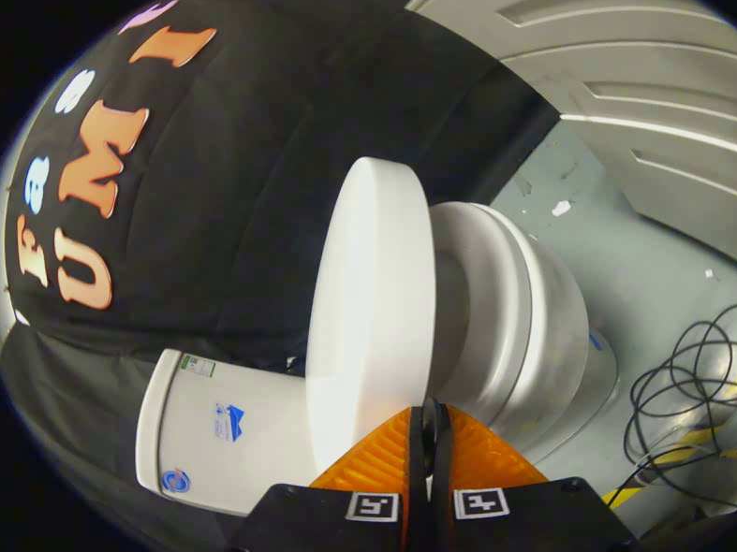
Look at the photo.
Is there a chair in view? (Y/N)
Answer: N
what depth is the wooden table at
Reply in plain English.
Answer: I can't tell, because I don't see any wooden table.
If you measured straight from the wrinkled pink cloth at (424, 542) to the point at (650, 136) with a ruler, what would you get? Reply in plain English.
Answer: I'd need a view that shows the wrinkled pink cloth, and this one doesn't.
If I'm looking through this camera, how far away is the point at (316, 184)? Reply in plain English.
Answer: The picture puts the point at (316, 184) at a depth of 101.3 cm.
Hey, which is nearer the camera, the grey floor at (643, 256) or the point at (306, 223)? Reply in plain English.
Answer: In the depth comparison of the grey floor at (643, 256) and the point at (306, 223), the closer one is the grey floor at (643, 256).
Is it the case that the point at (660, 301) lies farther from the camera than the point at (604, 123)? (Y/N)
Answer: Y
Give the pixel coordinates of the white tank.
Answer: (222, 434)
